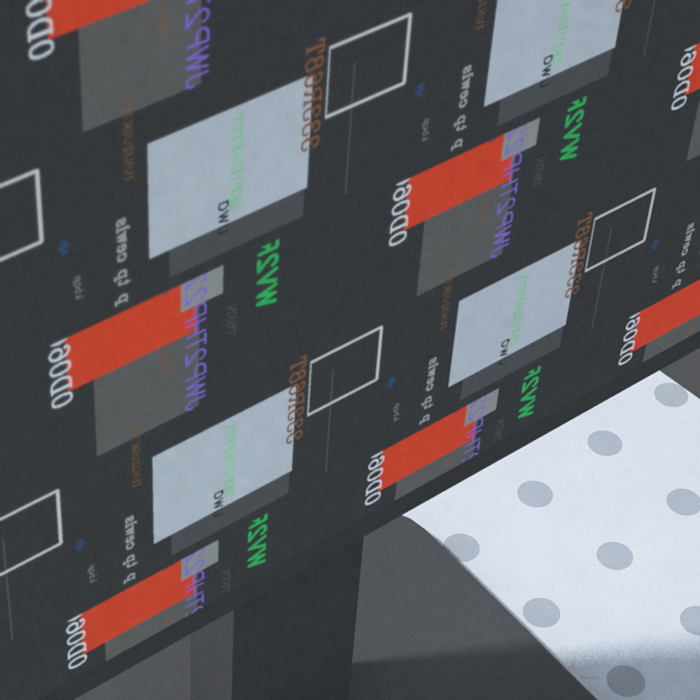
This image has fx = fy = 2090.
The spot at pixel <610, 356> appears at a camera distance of 73 centimeters.
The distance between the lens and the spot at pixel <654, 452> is 91 centimeters.
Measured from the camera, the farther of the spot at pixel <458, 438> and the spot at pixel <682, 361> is the spot at pixel <682, 361>.
